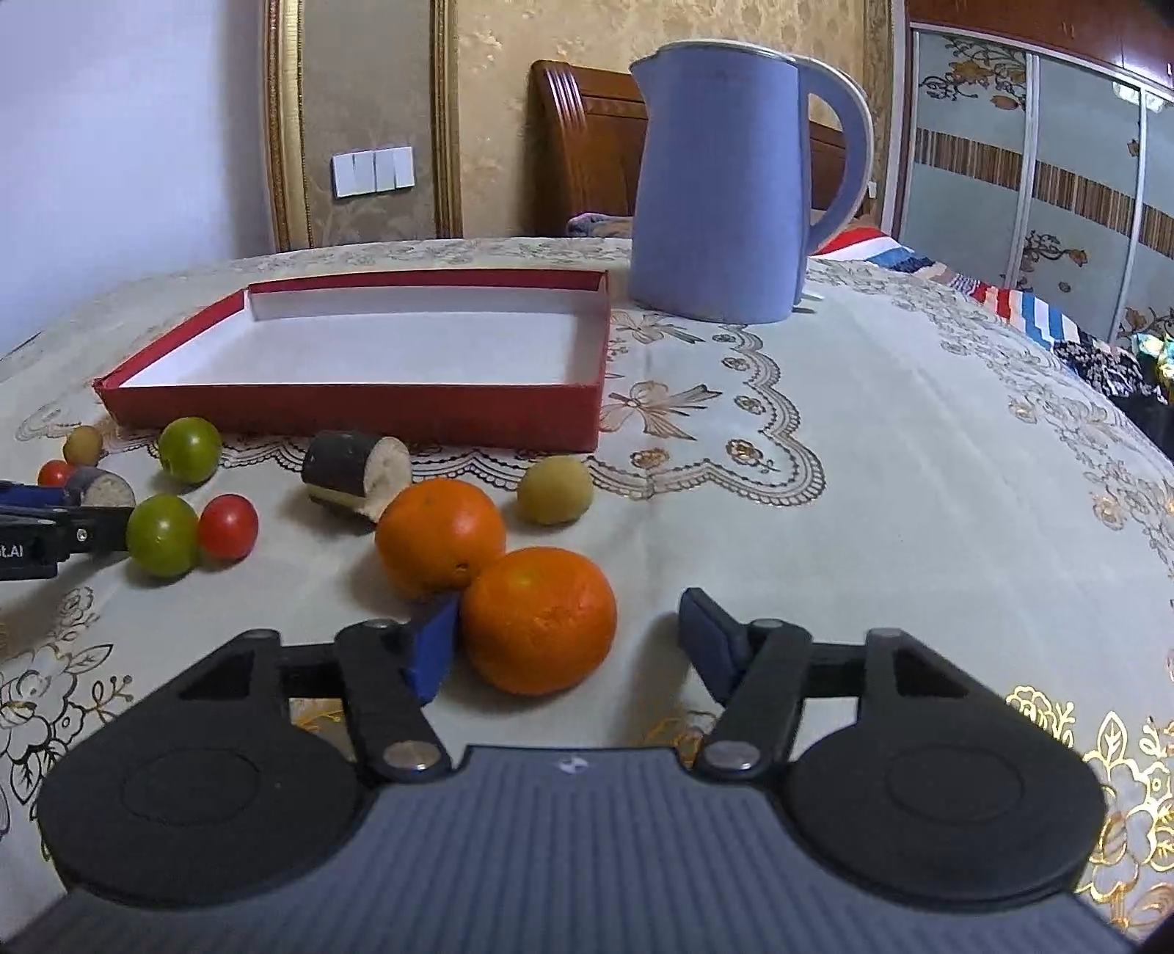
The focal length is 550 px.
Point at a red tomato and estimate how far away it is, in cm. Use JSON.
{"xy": [230, 525], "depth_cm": 18.1}
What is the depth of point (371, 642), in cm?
8.6
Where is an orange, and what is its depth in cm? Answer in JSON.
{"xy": [540, 610], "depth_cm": 13.5}
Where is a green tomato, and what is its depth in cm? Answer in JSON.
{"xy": [165, 525], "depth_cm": 16.6}
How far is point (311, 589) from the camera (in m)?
0.180
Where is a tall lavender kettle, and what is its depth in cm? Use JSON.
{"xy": [723, 233], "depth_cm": 38.9}
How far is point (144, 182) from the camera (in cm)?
71.9
